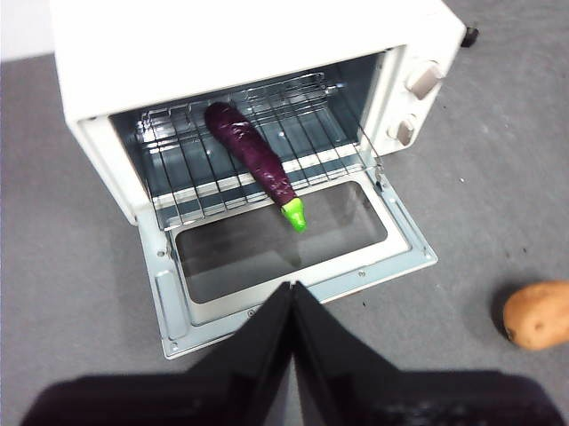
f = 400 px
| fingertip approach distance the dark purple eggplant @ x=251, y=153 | 29 cm. |
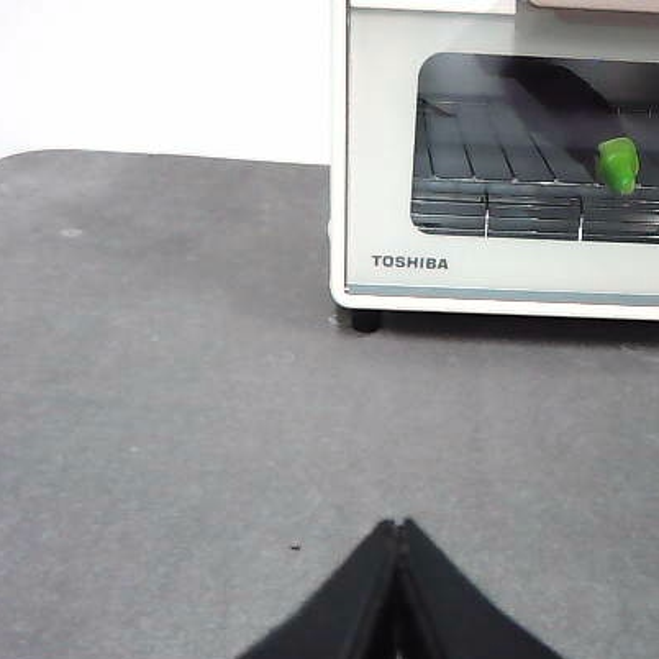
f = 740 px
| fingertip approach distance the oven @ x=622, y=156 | 29 cm. |
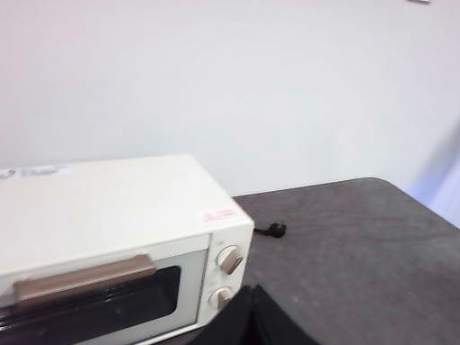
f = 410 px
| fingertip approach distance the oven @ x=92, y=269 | 28 cm. |
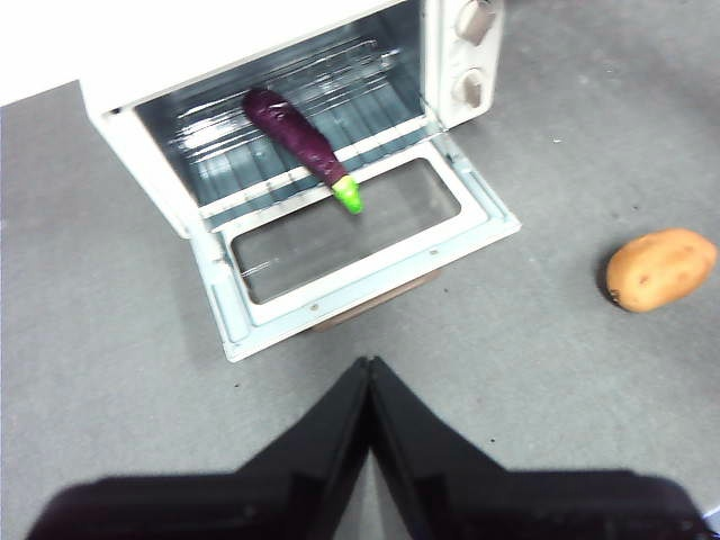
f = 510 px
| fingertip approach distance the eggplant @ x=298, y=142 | 37 cm. |
